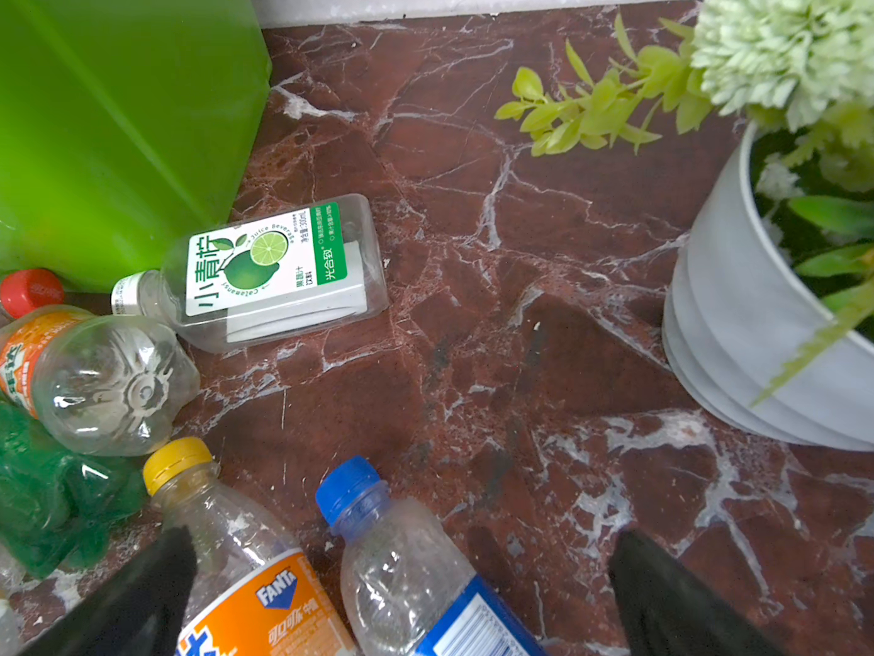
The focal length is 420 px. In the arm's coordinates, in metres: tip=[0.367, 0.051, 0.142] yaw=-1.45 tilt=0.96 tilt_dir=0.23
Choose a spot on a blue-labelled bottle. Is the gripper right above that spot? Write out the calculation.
Blue-labelled bottle: pixel (430, 599)
Where the gripper would land: (426, 547)
Error right in the image ≈ 0.001 m
Error up in the image ≈ -0.016 m
Image right, in the arm's axes = (cos(yaw), sin(yaw)) = (cos(-1.45), sin(-1.45)) = (0.121, -0.993)
Image up, in the arm's axes = (-sin(yaw), cos(yaw)) = (0.993, 0.121)
Move = error right * image right + error up * image up = 0.001 * (0.121, -0.993) + (-0.016) * (0.993, 0.121) = (-0.016, -0.003) m
Goal = tip + move = (0.367, 0.051) + (-0.016, -0.003) = (0.351, 0.048) m
Length of the move = sqrt((-0.016)^2 + (-0.003)^2) = 0.016 m
Lined up (within 0.02 m)? 0.016 < 0.02, so yes
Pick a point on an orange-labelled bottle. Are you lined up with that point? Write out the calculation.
Orange-labelled bottle: pixel (259, 612)
Where the gripper would land: (426, 547)
Error right in the image ≈ -0.063 m
Error up in the image ≈ -0.020 m
Image right, in the arm's axes = (cos(yaw), sin(yaw)) = (cos(-1.45), sin(-1.45)) = (0.121, -0.993)
Image up, in the arm's axes = (-sin(yaw), cos(yaw)) = (0.993, 0.121)
Move = error right * image right + error up * image up = -0.063 * (0.121, -0.993) + (-0.020) * (0.993, 0.121) = (-0.027, 0.060) m
Goal = tip + move = (0.367, 0.051) + (-0.027, 0.060) = (0.340, 0.111) m
Length of the move = sqrt((-0.027)^2 + 0.060^2) = 0.066 m
Lined up (within 0.02 m)? 0.066 >= 0.02, so no
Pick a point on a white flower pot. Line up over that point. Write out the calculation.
White flower pot: pixel (756, 330)
Where the gripper would land: (426, 547)
Error right in the image ≈ 0.118 m
Error up in the image ≈ 0.059 m
Image right, in the arm's axes = (cos(yaw), sin(yaw)) = (cos(-1.45), sin(-1.45)) = (0.121, -0.993)
Image up, in the arm's axes = (-sin(yaw), cos(yaw)) = (0.993, 0.121)
Move = error right * image right + error up * image up = 0.118 * (0.121, -0.993) + 0.059 * (0.993, 0.121) = (0.073, -0.110) m
Goal = tip + move = (0.367, 0.051) + (0.073, -0.110) = (0.440, -0.059) m
Length of the move = sqrt(0.073^2 + (-0.110)^2) = 0.132 m
Lined up to begin with (within 0.02 m)? 0.132 >= 0.02, so no
